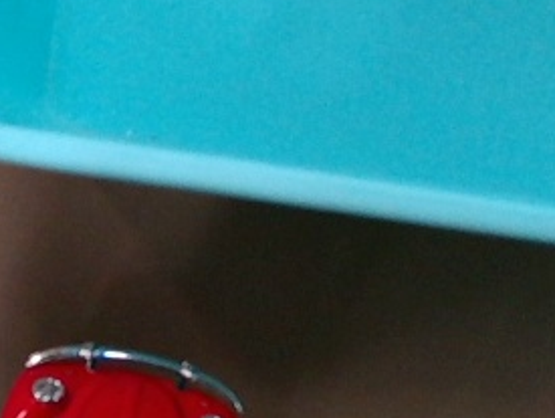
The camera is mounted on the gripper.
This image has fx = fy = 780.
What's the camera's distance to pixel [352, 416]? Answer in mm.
203 millimetres
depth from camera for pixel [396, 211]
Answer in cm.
12.4 centimetres
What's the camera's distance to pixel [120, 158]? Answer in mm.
110 millimetres
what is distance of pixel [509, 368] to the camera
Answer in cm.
21.3 centimetres
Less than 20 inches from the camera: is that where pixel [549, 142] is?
yes
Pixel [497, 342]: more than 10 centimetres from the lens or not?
yes
